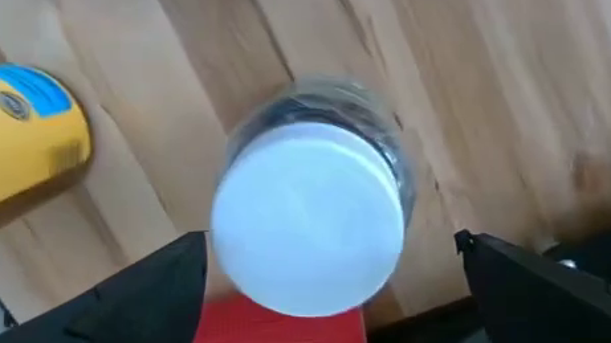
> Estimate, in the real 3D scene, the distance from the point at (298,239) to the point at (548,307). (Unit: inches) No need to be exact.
~2 inches
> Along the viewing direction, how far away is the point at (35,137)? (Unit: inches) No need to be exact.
~7 inches
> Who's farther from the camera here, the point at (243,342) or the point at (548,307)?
the point at (243,342)
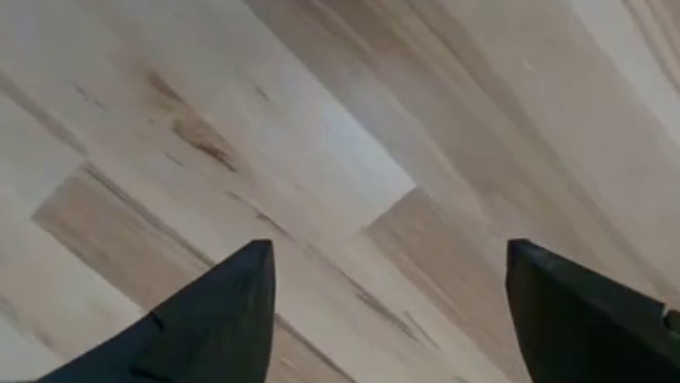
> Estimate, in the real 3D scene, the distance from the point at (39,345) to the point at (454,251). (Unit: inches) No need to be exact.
~8 inches
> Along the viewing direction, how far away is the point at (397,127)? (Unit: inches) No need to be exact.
~9 inches
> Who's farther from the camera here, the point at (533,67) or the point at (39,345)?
the point at (39,345)
